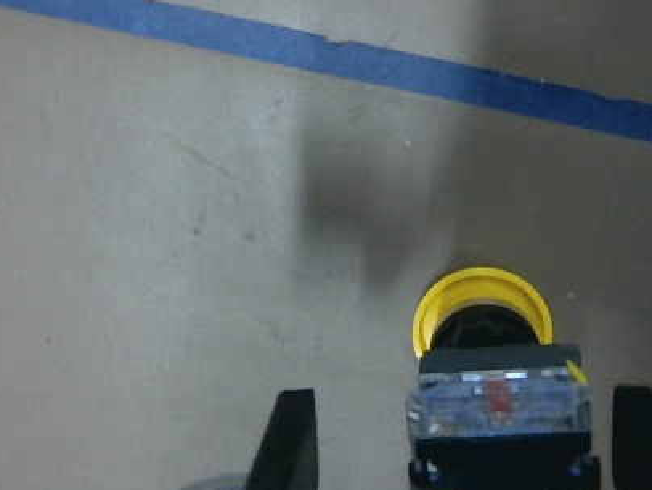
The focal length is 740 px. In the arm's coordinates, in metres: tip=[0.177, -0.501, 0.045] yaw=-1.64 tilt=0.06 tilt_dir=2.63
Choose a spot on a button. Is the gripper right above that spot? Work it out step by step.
Button: pixel (484, 315)
Spot straight below the gripper: (461, 424)
Offset right in the image ≈ 0.007 m
Offset up in the image ≈ 0.014 m
Image right, in the arm's axes = (cos(yaw), sin(yaw)) = (cos(-1.64), sin(-1.64)) = (-0.069, -0.998)
Image up, in the arm's axes = (-sin(yaw), cos(yaw)) = (0.998, -0.069)
Move = offset right × image right + offset up × image up = 0.007 × (-0.069, -0.998) + 0.014 × (0.998, -0.069) = (0.013, -0.008) m
Goal = tip + move = (0.177, -0.501) + (0.013, -0.008) = (0.190, -0.509) m
Length of the move = √(0.013² + (-0.008)²) = 0.015 m
Lined up (within 0.02 m)? 0.015 < 0.02, so yes
